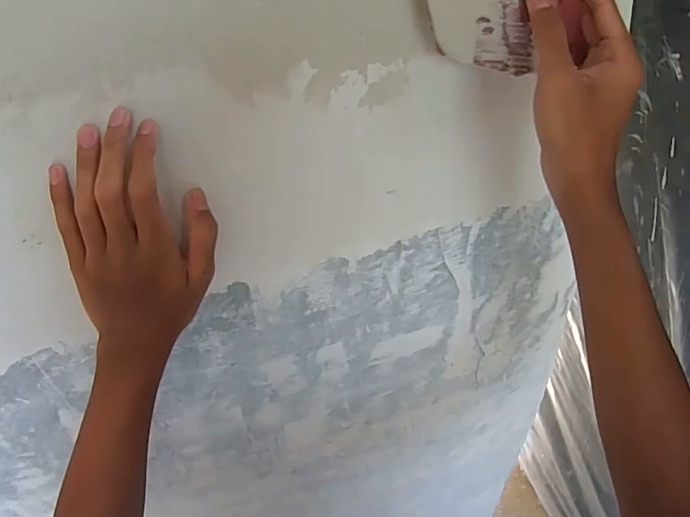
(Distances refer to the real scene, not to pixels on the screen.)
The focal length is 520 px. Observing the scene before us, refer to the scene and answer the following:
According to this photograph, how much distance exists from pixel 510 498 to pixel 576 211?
1.599 m

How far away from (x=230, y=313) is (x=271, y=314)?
0.034 m

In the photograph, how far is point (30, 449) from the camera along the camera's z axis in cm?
41.4

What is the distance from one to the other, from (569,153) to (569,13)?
93 millimetres

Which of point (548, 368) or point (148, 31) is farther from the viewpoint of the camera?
point (548, 368)

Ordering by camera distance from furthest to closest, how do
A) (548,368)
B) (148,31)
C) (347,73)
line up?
(548,368) → (347,73) → (148,31)

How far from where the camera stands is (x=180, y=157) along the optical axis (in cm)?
32.0

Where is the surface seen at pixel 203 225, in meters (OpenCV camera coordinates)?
(-0.093, -0.022, 0.333)

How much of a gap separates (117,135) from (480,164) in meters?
0.275

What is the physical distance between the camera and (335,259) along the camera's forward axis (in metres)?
0.412

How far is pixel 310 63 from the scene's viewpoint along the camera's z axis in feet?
1.030

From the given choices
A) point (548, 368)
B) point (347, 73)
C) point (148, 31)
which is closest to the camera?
point (148, 31)

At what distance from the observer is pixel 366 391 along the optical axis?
1.711ft

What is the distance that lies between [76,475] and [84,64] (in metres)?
0.284

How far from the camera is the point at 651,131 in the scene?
1.569 ft

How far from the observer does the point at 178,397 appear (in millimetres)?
438

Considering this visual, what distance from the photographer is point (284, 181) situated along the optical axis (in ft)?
1.172

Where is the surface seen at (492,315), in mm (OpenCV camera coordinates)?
(152, 59, 522)

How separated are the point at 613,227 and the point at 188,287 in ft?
0.903

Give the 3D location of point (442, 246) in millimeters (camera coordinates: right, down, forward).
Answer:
(83, -11, 441)

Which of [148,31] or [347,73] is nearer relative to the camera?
[148,31]

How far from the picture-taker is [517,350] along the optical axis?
1.897 ft
